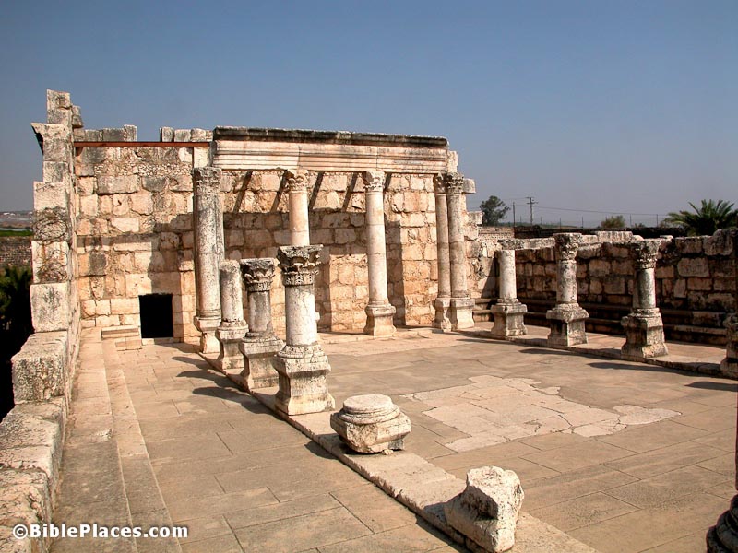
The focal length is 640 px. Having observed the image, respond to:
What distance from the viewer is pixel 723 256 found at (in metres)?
12.6

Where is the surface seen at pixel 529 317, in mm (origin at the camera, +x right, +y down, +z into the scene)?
(4289, 1094, 17125)

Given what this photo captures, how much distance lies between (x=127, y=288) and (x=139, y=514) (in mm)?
10648

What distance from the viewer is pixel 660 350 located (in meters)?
10.9

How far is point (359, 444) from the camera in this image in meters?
6.20

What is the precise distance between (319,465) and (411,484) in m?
1.17

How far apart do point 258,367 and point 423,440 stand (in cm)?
339

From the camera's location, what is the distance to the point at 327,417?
779 cm

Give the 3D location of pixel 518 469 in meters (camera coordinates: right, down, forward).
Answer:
(1.40, 1.81, 6.01)

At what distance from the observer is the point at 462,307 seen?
52.9 feet

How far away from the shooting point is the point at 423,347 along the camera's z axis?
1373 cm

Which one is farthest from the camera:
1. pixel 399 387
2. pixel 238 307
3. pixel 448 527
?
pixel 238 307

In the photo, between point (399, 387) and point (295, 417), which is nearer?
point (295, 417)

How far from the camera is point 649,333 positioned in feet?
35.6

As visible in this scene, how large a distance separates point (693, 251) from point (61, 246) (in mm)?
11680

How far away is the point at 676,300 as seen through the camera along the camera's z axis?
44.6 feet

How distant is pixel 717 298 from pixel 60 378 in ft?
38.9

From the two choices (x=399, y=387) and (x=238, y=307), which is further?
(x=238, y=307)

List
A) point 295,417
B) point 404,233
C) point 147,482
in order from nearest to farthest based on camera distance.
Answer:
1. point 147,482
2. point 295,417
3. point 404,233

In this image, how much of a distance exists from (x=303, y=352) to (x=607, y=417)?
3785 millimetres

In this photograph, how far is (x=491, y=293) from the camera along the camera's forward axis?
1862 centimetres

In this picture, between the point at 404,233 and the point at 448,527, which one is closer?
the point at 448,527

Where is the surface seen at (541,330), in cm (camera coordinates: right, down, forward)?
(425, 133, 1578)
